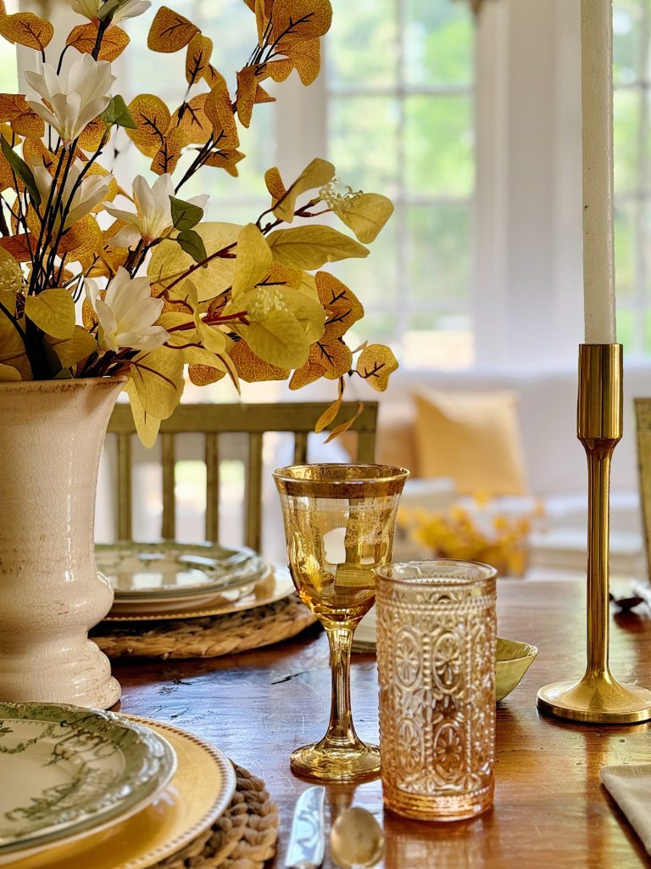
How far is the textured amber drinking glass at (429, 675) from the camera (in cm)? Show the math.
Edges: (435, 560), (435, 821)
Actual size ≈ 14.7 cm
Apparent size = 821 - 560 = 261 px
Focal length ≈ 1060 px
Depth = focal length * actual size / apparent size = 1060 * 14.7 / 261 = 59.7 cm
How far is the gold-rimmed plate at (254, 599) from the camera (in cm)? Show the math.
Edges: (106, 621), (285, 568)
Actual size ≈ 18.5 cm
Apparent size = sqrt((285 - 106)^2 + (621 - 568)^2) = 187 px
Depth = focal length * actual size / apparent size = 1060 * 18.5 / 187 = 104.9 cm
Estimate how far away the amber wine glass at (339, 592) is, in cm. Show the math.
Edges: (339, 464), (339, 783)
Actual size ≈ 20.6 cm
Apparent size = 783 - 464 = 319 px
Depth = focal length * actual size / apparent size = 1060 * 20.6 / 319 = 68.5 cm
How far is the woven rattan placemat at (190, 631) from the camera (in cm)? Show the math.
Edges: (99, 648), (314, 616)
Actual size ≈ 20.6 cm
Apparent size = sqrt((314 - 99)^2 + (648 - 616)^2) = 217 px
Depth = focal length * actual size / apparent size = 1060 * 20.6 / 217 = 100.6 cm
